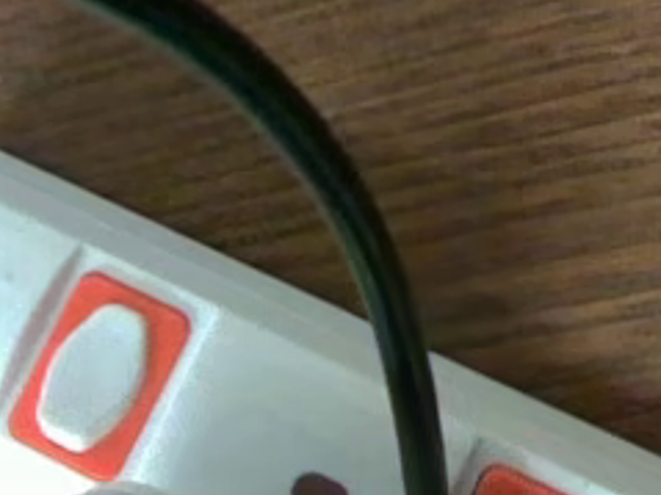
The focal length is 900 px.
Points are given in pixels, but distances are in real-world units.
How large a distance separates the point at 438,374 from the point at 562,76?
0.041 m

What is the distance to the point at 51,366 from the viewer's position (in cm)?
11.5

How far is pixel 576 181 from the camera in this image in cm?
11.2

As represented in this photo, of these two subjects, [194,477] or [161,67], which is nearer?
[194,477]

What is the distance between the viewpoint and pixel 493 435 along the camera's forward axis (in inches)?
3.99

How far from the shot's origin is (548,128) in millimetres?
112

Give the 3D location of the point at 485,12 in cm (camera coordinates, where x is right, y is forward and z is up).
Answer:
(2.0, 11.3, 3.0)

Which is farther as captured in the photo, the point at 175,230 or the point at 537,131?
the point at 175,230

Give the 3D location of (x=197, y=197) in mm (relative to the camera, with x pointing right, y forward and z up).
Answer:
(-18, 133, 7)

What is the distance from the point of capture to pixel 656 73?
106 mm

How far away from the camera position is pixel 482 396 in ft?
0.356

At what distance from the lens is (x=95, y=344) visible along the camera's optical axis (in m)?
0.114

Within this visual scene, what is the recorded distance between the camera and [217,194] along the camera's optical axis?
0.131 meters

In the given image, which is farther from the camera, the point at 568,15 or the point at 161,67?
the point at 161,67

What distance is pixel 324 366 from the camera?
0.345 ft

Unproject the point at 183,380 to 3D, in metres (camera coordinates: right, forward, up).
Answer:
(-0.016, 0.110, -0.015)

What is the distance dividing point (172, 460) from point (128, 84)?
0.054 meters

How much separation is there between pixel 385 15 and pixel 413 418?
0.175 ft

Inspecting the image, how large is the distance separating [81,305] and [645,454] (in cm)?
7.1

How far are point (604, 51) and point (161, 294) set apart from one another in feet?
0.201
